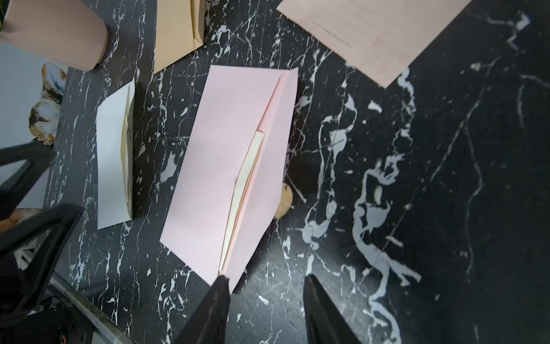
As for the spot at x=129, y=218 and the spot at x=288, y=141, the farther away is the spot at x=129, y=218.
Of the spot at x=135, y=248 and the spot at x=466, y=213, the camera is closer to the spot at x=466, y=213.
The range from the camera to the spot at x=431, y=313 is 4.8 inches.
The Euclidean distance from the spot at x=478, y=58 to the spot at x=135, y=248 measures 15.7 inches.
In this image, the depth of the spot at x=478, y=58 is roughly 4.9 inches.
The estimated distance from the spot at x=288, y=141 to the spot at x=466, y=213 is 5.2 inches.
Relative to the camera, the spot at x=384, y=176 sits at a depth of 5.6 inches.
